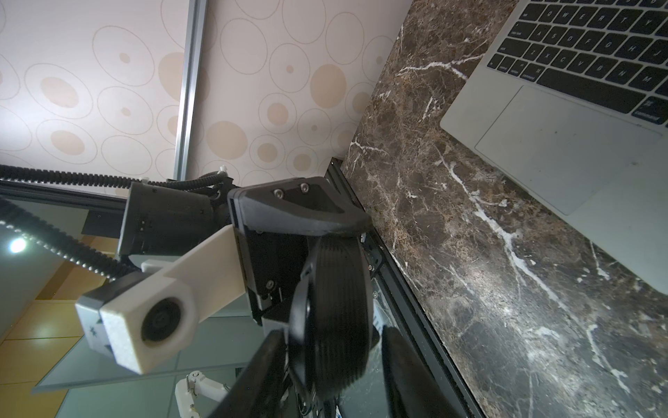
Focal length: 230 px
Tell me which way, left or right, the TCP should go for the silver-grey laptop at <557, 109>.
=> Right.
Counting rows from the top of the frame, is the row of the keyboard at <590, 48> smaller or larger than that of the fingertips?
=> Smaller.
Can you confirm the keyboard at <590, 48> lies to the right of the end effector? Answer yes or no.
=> Yes.
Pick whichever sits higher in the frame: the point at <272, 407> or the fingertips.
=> The fingertips.
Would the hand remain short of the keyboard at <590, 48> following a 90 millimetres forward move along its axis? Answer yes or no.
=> Yes.
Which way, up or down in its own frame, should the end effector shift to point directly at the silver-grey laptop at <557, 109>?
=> Up.
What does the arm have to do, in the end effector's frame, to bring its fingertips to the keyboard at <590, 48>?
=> Right by 25.9 centimetres, then up by 11.7 centimetres, then forward by 21.9 centimetres.
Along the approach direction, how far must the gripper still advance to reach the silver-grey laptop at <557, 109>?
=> 21.0 centimetres.
